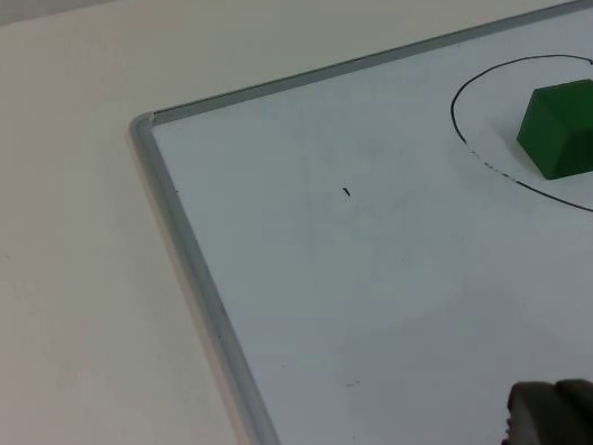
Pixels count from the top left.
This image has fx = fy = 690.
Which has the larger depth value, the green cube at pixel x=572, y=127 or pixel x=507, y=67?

pixel x=507, y=67

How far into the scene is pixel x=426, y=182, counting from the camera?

21.0 inches

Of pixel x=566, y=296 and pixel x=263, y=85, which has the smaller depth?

pixel x=566, y=296

